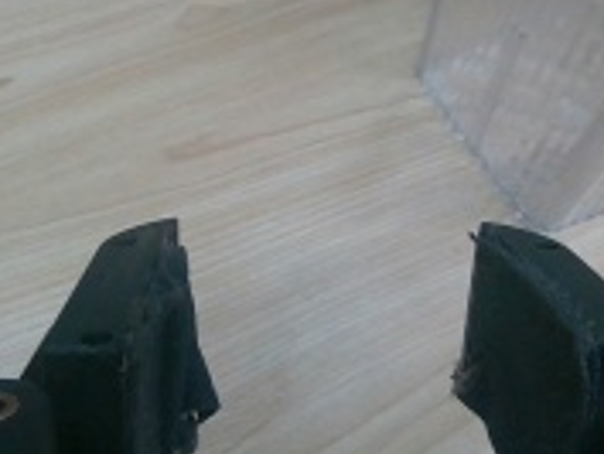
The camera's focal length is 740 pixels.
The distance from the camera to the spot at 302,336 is 20.6 centimeters.
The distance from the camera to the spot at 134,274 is 9.1 centimeters.
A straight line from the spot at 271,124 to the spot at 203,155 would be 2.7 centimeters long.
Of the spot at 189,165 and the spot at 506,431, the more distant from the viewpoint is the spot at 189,165.
